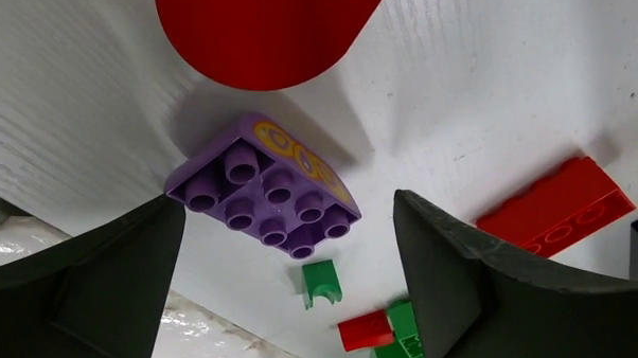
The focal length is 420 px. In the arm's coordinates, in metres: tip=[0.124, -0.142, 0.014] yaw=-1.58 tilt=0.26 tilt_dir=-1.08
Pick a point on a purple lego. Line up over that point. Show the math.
Purple lego: pixel (267, 190)
Going straight down, the gripper lands at: (285, 198)
Error right in the image ≈ -0.008 m
Error up in the image ≈ 0.023 m
Image right, in the arm's axes = (cos(yaw), sin(yaw)) = (cos(-1.58), sin(-1.58)) = (-0.009, -1.000)
Image up, in the arm's axes = (-sin(yaw), cos(yaw)) = (1.000, -0.009)
Move = error right × image right + error up × image up = -0.008 × (-0.009, -1.000) + 0.023 × (1.000, -0.009) = (0.023, 0.008) m
Goal = tip + move = (0.124, -0.142) + (0.023, 0.008) = (0.147, -0.134) m
Distance to move = √(0.023² + 0.008²) = 0.024 m
Already lined up (within 0.02 m)? 0.024 ≥ 0.02, so no
